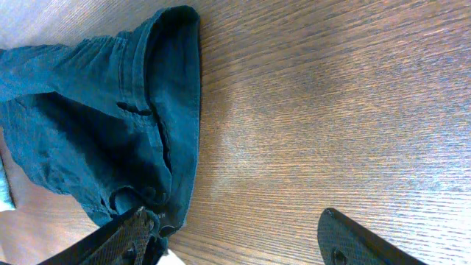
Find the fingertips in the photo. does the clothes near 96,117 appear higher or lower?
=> Higher.
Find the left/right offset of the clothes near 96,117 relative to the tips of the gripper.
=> Left 6.5 in.
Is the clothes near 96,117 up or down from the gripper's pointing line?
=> Down.
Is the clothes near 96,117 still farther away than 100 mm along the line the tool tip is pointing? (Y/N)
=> Y.
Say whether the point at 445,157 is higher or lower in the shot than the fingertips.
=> Higher.
